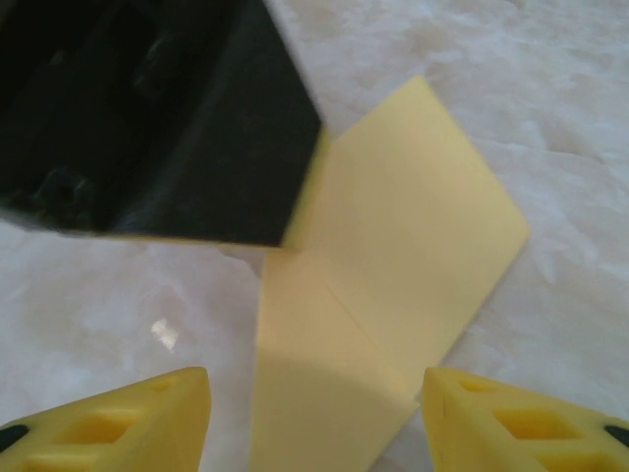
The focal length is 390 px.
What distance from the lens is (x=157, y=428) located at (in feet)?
0.216

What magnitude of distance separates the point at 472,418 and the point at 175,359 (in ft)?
0.432

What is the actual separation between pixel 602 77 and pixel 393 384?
0.277 meters

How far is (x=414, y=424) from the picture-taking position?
0.497ft

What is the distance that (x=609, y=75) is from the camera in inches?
10.93

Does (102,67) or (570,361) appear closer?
(102,67)

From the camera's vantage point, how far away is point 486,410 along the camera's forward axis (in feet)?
0.223

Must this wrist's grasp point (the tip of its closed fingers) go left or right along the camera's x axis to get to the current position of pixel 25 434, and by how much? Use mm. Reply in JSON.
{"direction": "left", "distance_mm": 47}

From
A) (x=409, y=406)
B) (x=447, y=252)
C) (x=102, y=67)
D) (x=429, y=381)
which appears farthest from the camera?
(x=447, y=252)

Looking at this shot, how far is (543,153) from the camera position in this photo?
0.233 meters

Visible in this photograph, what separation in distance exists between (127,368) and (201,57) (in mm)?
139

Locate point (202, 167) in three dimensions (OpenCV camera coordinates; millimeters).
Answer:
(-20, -13, 69)

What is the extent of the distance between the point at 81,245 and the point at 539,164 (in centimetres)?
25.8

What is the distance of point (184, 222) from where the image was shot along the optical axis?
68mm

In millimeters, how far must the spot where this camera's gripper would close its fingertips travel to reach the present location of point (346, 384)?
69

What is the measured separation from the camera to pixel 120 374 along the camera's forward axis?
0.159 metres

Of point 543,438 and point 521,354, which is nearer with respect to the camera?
point 543,438

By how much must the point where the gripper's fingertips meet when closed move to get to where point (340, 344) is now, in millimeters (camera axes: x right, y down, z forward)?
(10, 9, 72)

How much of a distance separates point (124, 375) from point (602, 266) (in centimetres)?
23.0

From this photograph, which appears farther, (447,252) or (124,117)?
(447,252)

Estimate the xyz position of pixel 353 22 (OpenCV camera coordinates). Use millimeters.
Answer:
(31, -174, 307)

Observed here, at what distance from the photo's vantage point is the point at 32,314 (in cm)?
17.3

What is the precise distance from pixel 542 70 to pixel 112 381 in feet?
1.088

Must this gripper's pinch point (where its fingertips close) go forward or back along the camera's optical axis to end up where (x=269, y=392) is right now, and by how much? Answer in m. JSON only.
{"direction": "forward", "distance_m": 0.061}

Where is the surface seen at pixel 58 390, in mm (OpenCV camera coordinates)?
(-104, 61, 156)

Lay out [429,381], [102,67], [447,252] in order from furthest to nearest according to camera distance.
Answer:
[447,252]
[429,381]
[102,67]

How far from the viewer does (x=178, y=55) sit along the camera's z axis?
0.220 ft
